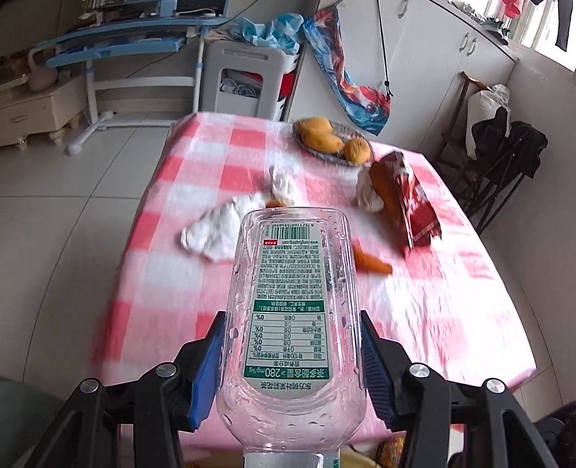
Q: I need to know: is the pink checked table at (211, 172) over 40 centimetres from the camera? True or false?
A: False
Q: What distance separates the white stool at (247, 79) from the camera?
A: 106.0 centimetres
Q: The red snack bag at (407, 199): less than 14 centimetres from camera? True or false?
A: False
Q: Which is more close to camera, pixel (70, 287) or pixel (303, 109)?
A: Pixel (70, 287)
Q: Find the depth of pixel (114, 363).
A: 13.9 centimetres
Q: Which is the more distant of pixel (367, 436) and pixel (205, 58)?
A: Pixel (205, 58)
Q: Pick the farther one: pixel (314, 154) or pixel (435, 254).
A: Pixel (314, 154)
